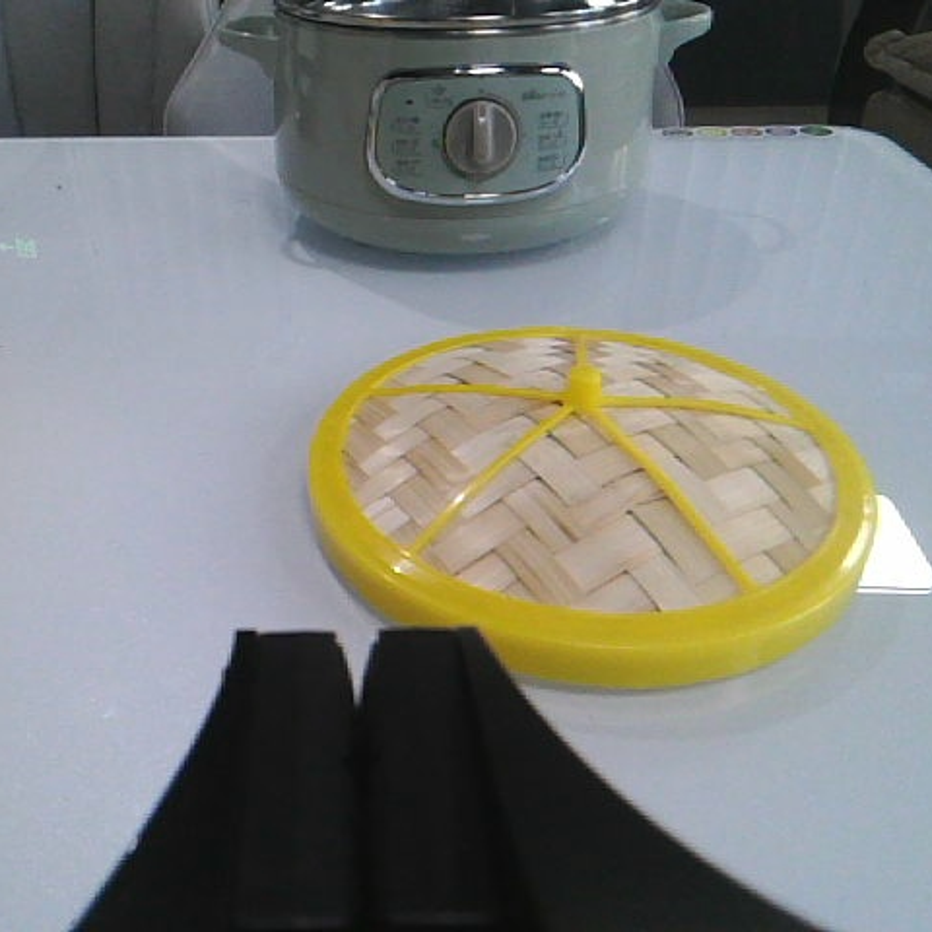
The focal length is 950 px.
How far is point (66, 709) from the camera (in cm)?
31.0
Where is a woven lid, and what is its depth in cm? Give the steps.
Pixel: (622, 503)
Opposite edges: (311, 473), (870, 539)
Span in pixels = √((870 - 311)² + (539 - 473)²) = 563 px
Actual span ≈ 20.4 cm
Distance = focal length · actual span / span in pixels = 950 · 20.4 / 563 = 34.4 cm
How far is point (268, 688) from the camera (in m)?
0.101
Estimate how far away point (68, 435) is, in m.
0.448
